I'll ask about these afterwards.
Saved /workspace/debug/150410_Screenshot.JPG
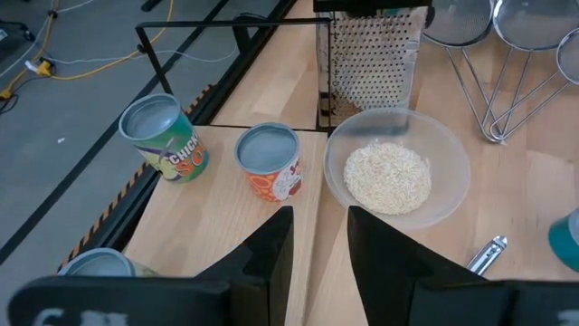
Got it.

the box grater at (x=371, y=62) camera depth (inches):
13
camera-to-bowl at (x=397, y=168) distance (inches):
14
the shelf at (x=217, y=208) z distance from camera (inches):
13
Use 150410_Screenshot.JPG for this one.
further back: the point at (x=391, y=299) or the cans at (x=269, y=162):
cans at (x=269, y=162)
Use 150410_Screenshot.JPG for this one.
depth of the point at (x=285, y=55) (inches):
21
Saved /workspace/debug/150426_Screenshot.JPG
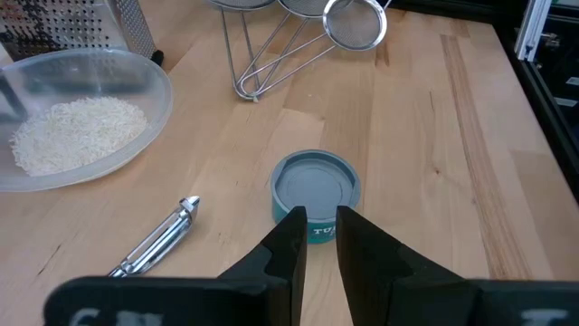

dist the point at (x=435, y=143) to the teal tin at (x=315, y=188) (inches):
6
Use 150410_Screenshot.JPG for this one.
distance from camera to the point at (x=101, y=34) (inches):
101
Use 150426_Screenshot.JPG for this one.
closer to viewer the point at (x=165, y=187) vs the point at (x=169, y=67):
point at (x=165, y=187)
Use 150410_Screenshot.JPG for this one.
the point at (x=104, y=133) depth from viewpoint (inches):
70
